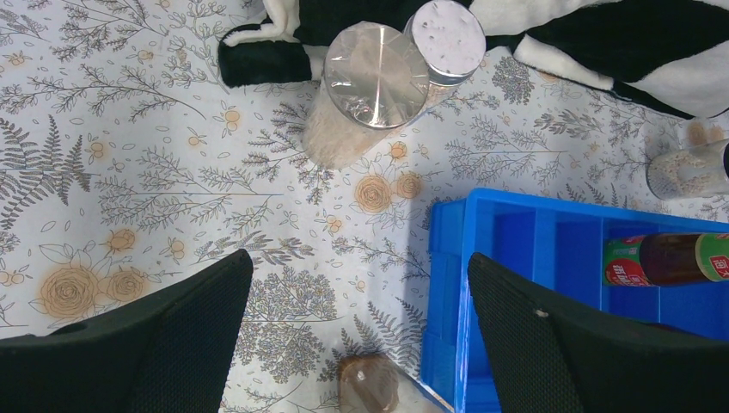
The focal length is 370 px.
Q: How far in the gripper's pointing direction does the blue divided plastic tray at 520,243 lie beyond the fingertips?
A: 135 millimetres
Q: The bottle at 664,260: still ahead of the fingertips after they advance 200 millimetres in the direction they face? True or false?
A: False
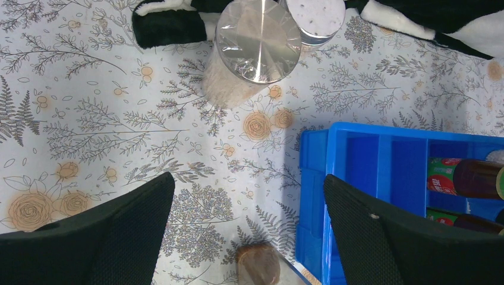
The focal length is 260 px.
Q: How far in the gripper's pointing direction does the sauce bottle at 469,178 lie beyond the fingertips?
A: 92 millimetres
Q: The green-and-red paper label at 441,165: still ahead of the fingertips after they advance 90 millimetres in the direction they face? True or false?
A: True
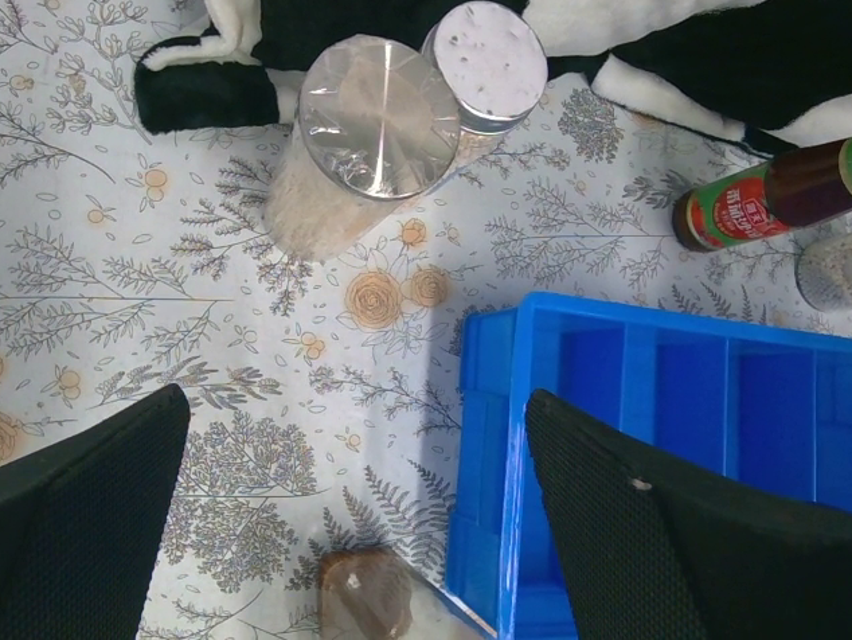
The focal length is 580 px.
Q: How far in the gripper's pointing direction does the bottle at 821,179 lie beyond the fingertips?
A: 216 millimetres
Q: The blue divided plastic tray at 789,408: still ahead of the fingertips after they advance 80 millimetres in the direction they face? True or false?
A: True
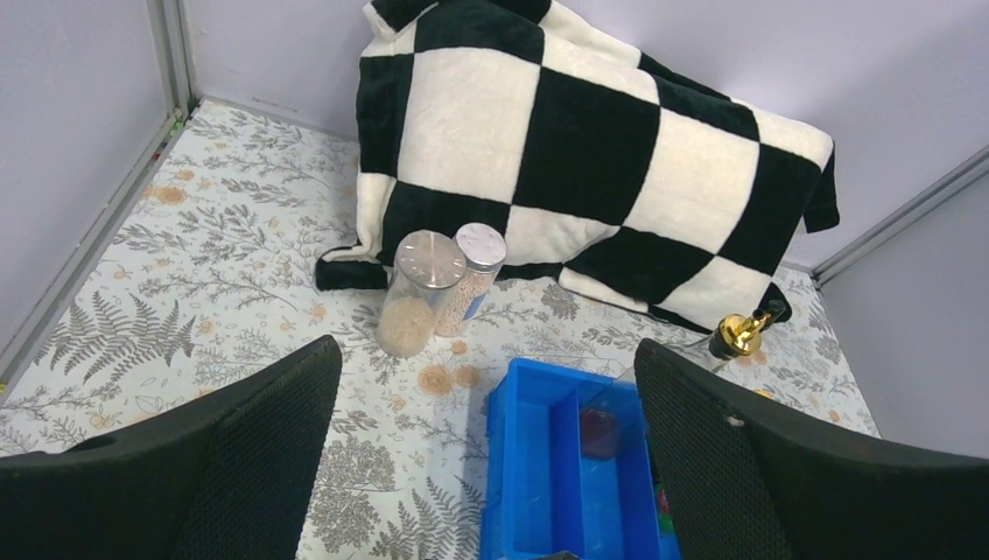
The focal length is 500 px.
Q: How far in the gripper's pointing direction does the blue tray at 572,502 lie beyond the fingertips?
A: 76 millimetres
Q: The grey-lidded jar at 478,239: still ahead of the fingertips after they advance 400 millimetres in the direction they face? True or false?
A: False
